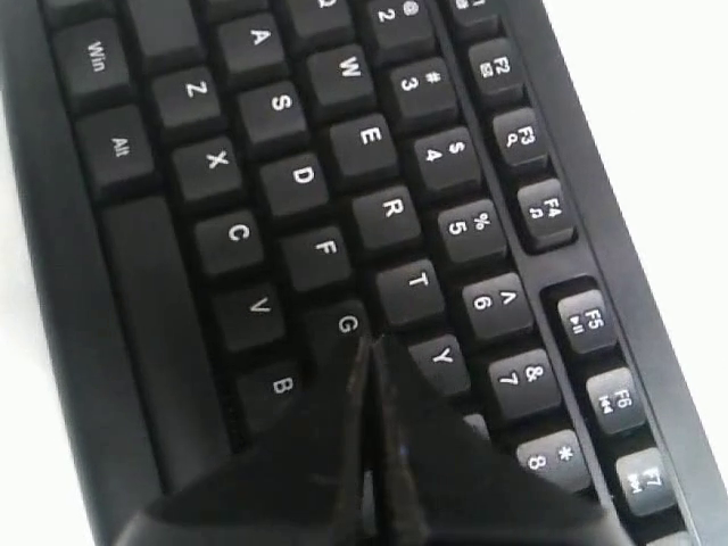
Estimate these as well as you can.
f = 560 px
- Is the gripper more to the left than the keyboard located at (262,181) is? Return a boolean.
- false
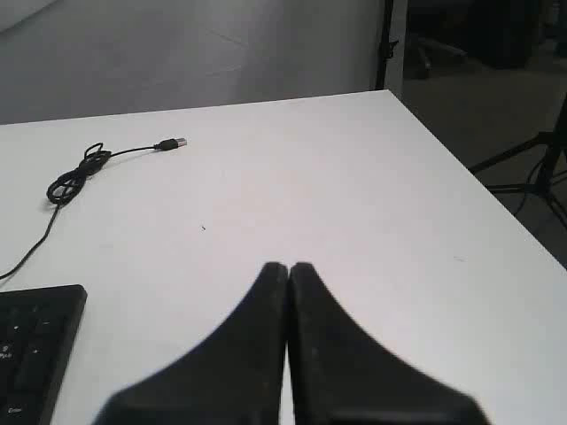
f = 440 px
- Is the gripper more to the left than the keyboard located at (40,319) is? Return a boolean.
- false
